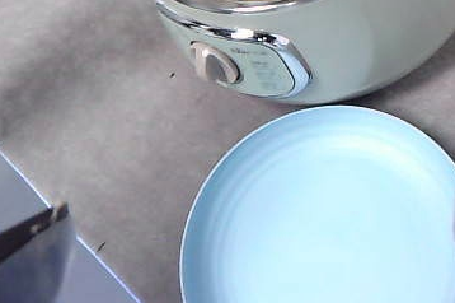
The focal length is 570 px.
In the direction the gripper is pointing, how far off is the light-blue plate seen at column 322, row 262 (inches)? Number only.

8.1

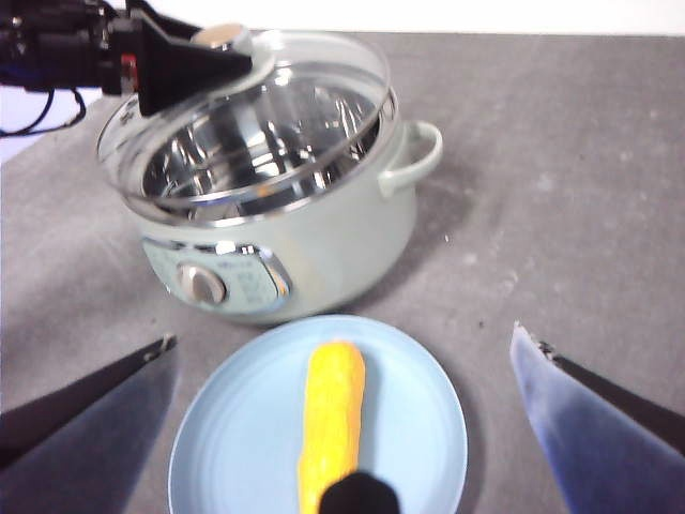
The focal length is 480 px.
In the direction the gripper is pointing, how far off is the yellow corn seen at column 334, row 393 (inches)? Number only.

6.5

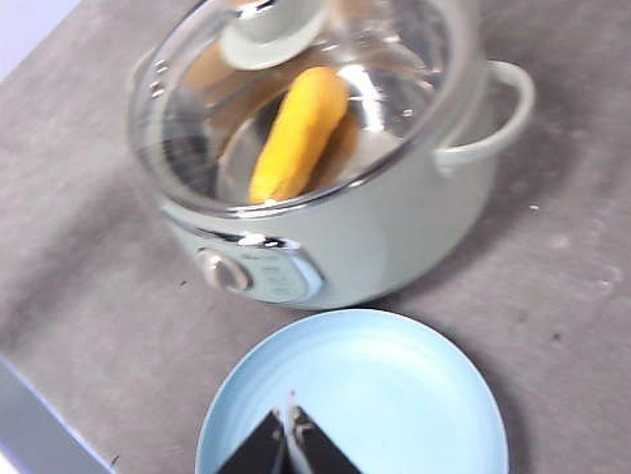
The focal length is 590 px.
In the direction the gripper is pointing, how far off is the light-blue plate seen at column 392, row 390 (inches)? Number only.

9.4

